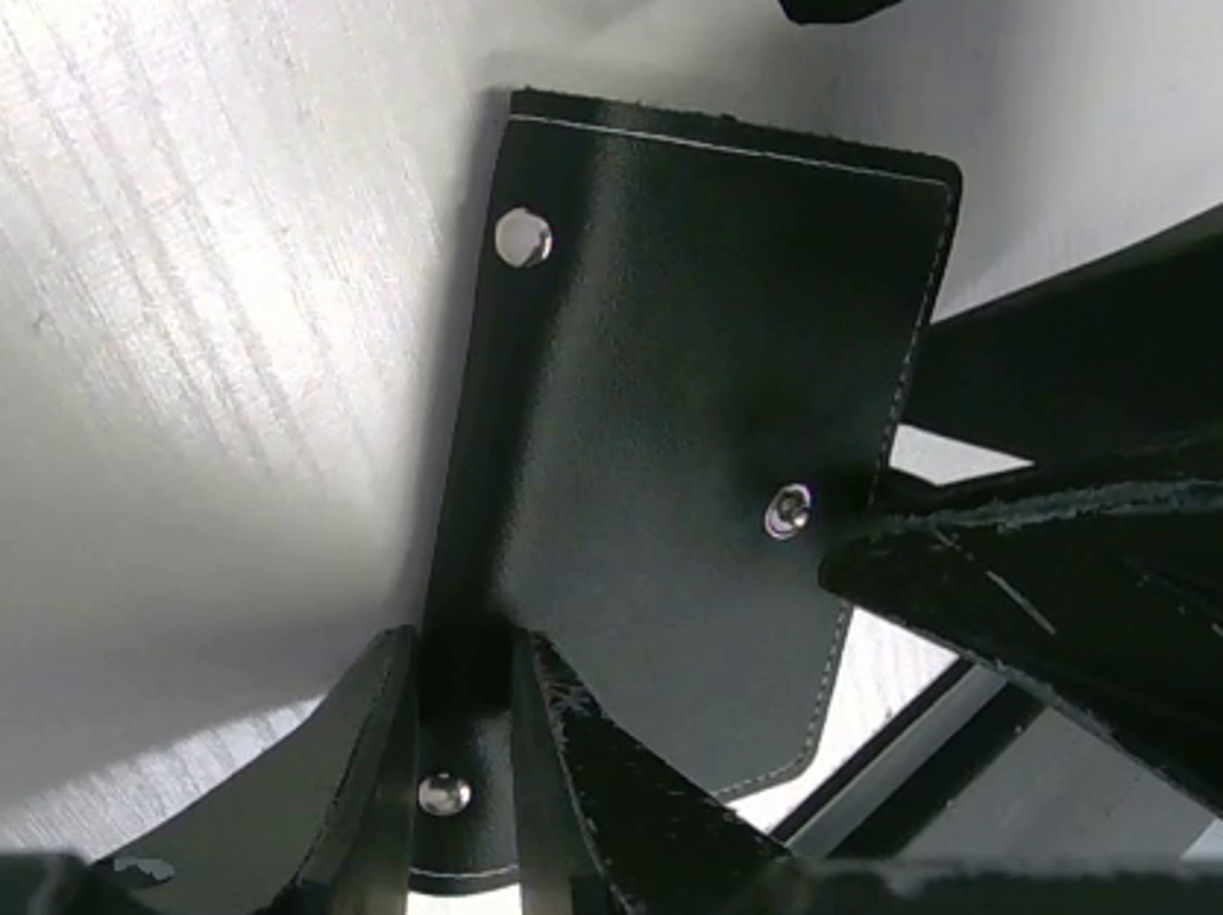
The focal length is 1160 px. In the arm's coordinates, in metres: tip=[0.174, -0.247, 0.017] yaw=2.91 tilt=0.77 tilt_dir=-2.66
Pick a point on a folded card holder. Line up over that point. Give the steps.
Folded card holder: pixel (702, 420)
Where the gripper would land: (462, 658)
Offset right in the image ≈ 0.031 m
Offset up in the image ≈ 0.028 m
Image right, in the arm's axes = (cos(yaw), sin(yaw)) = (cos(2.91), sin(2.91)) = (-0.973, 0.230)
Image up, in the arm's axes = (-sin(yaw), cos(yaw)) = (-0.230, -0.973)
Move = offset right × image right + offset up × image up = 0.031 × (-0.973, 0.230) + 0.028 × (-0.230, -0.973) = (-0.037, -0.020) m
Target = tip + move = (0.174, -0.247) + (-0.037, -0.020) = (0.137, -0.267) m
Distance to move = √((-0.037)² + (-0.020)²) = 0.042 m
Lined up to begin with (within 0.02 m)? 0.042 ≥ 0.02, so no
